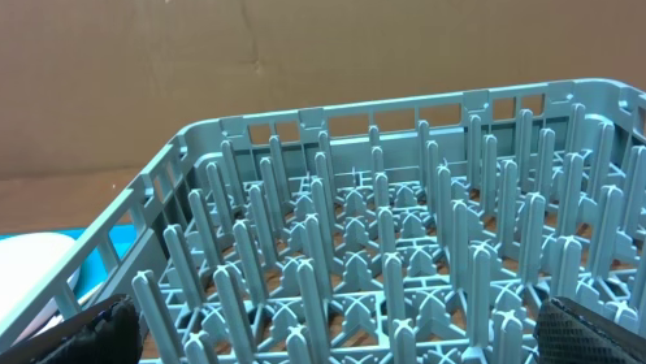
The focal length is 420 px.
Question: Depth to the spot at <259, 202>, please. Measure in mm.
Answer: Roughly 373 mm from the viewpoint.

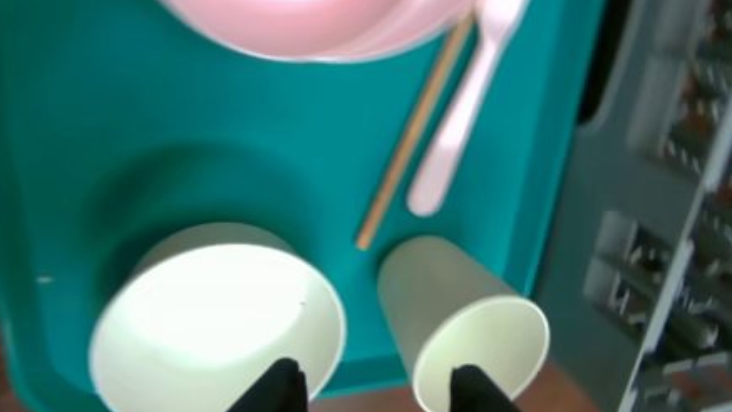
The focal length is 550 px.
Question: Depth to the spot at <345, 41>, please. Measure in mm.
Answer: Roughly 243 mm from the viewpoint.

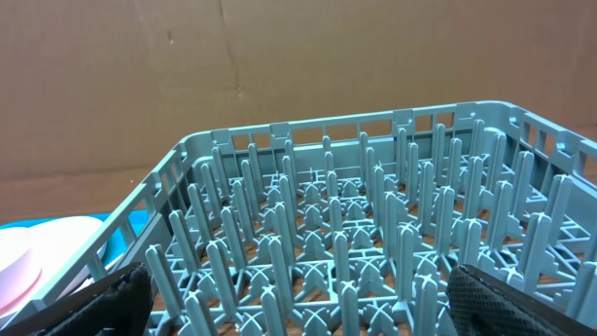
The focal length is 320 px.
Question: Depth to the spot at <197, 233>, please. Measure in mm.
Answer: Roughly 404 mm from the viewpoint.

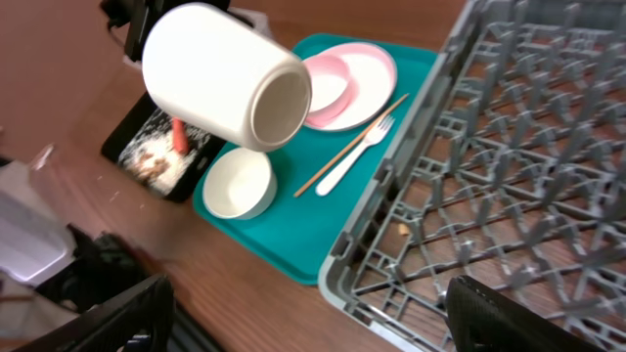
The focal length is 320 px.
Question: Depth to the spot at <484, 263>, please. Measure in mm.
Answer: Roughly 363 mm from the viewpoint.

